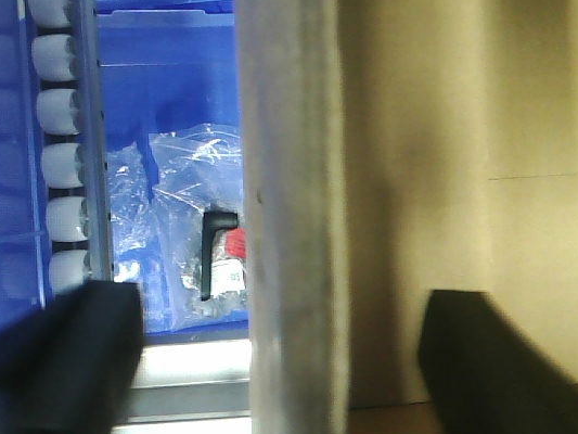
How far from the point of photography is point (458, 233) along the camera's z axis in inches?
11.35

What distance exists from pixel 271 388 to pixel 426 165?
9.06 inches

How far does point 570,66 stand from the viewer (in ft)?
0.958

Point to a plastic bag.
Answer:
[184, 222]

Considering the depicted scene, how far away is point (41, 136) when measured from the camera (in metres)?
0.343

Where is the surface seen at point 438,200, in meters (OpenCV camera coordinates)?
(0.079, -0.009, 0.286)

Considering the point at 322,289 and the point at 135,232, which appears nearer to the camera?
the point at 322,289

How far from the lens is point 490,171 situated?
291 mm

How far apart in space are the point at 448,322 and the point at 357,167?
0.594ft

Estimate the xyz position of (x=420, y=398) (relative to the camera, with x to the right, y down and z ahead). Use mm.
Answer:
(66, 91, 272)

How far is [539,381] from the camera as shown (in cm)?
8.4

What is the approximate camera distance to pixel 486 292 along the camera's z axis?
28.5 centimetres

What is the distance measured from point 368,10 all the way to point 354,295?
150mm

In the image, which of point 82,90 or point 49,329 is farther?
point 82,90

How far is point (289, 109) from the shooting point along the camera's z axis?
0.210ft

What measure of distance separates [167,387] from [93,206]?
0.412 feet

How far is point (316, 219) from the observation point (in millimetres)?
63

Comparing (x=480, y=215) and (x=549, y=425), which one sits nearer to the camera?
(x=549, y=425)
